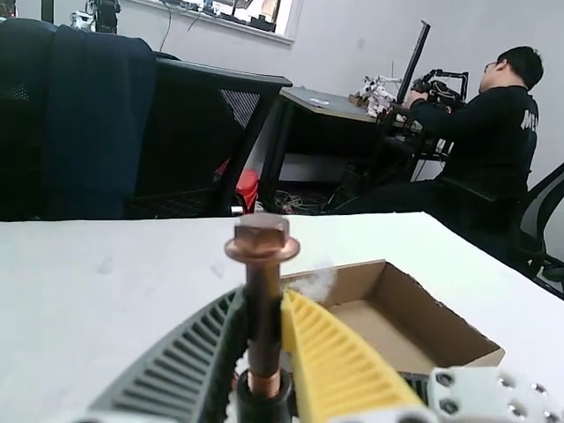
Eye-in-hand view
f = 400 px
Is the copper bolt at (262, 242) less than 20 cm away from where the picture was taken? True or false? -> true
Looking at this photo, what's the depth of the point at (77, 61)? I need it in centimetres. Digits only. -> 43.6
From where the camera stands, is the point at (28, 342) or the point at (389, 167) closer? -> point at (28, 342)
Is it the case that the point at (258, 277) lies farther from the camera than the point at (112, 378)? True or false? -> false
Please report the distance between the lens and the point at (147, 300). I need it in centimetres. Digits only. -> 36.1
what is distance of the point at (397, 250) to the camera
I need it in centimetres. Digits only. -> 58.6
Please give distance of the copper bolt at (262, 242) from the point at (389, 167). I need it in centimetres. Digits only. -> 214.4
